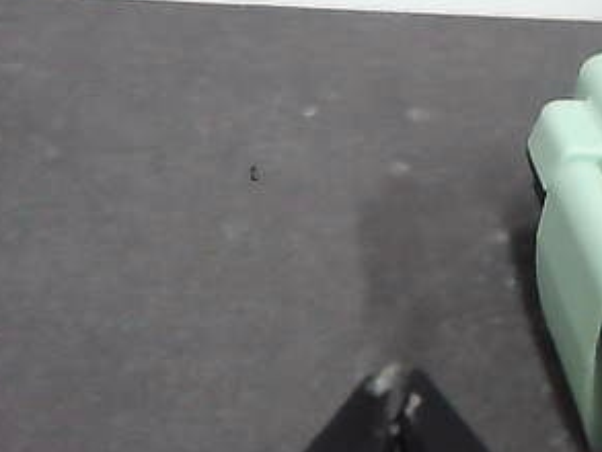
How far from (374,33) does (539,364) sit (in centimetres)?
37.6

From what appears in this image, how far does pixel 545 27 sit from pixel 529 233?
12.39 inches

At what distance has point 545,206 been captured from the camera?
1.121 feet

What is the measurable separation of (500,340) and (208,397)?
4.48 inches

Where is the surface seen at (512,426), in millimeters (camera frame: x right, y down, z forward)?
(73, 69, 318)

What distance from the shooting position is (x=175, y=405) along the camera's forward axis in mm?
327

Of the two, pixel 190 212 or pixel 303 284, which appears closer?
pixel 303 284

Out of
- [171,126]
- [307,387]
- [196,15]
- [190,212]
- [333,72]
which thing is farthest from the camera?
[196,15]

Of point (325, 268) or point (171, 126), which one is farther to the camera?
point (171, 126)

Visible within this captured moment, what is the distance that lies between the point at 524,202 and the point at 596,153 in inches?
4.94

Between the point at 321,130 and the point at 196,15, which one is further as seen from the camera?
the point at 196,15

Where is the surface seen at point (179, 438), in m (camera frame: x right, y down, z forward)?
(-0.039, 0.069, 0.313)

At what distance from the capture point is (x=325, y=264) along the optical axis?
1.327 feet

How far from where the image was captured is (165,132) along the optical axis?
0.513 metres

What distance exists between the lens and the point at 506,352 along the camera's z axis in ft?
1.160

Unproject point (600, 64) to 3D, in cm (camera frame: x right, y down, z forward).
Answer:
(12.7, -6.8, 38.3)

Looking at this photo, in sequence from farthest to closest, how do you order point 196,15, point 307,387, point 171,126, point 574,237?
point 196,15, point 171,126, point 307,387, point 574,237

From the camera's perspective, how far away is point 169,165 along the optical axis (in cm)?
48.1

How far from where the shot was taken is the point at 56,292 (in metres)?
0.381

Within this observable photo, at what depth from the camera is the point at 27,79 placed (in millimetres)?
573

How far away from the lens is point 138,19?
2.205 feet

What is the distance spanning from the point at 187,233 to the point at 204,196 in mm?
36

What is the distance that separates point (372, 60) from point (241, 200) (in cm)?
20.8
